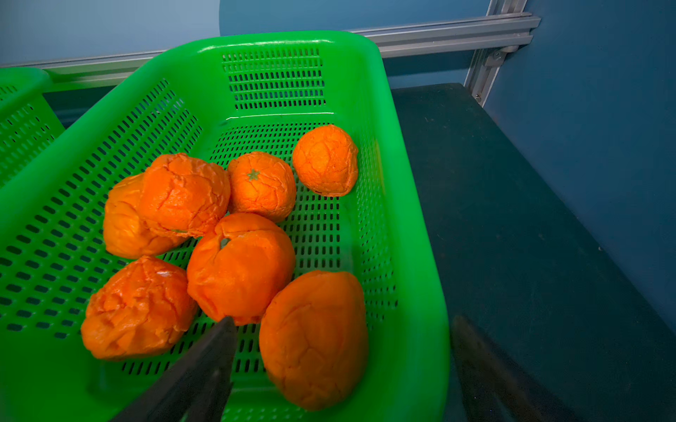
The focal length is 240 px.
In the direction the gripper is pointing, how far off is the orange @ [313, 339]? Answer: The orange @ [313, 339] is 1.5 cm ahead.
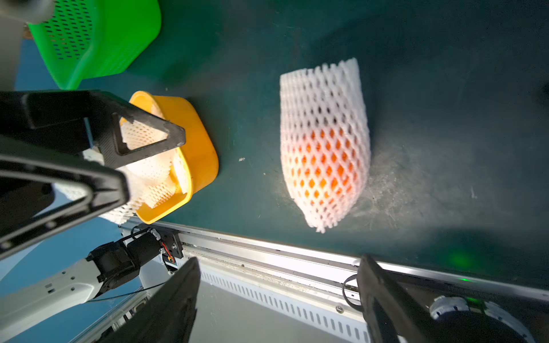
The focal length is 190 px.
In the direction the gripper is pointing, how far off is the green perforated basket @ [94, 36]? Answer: The green perforated basket @ [94, 36] is 19.9 cm ahead.
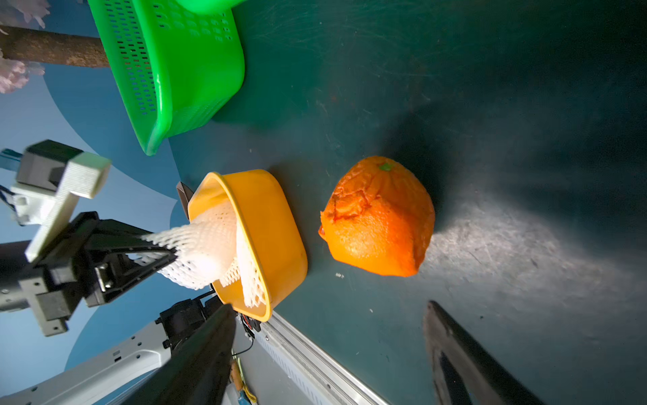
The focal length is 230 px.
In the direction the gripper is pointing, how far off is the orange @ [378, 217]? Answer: The orange @ [378, 217] is 3.3 cm ahead.
